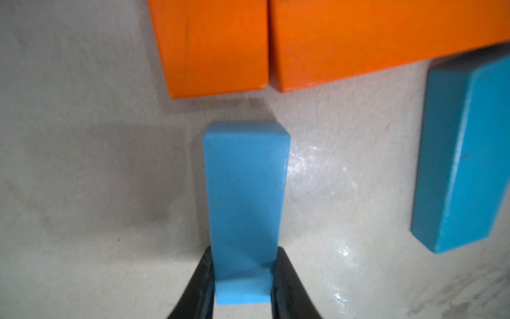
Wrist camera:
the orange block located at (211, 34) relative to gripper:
1.1 cm left, then 9.4 cm up, then 0.3 cm back
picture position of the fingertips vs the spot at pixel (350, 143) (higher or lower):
lower
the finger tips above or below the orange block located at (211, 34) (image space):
below
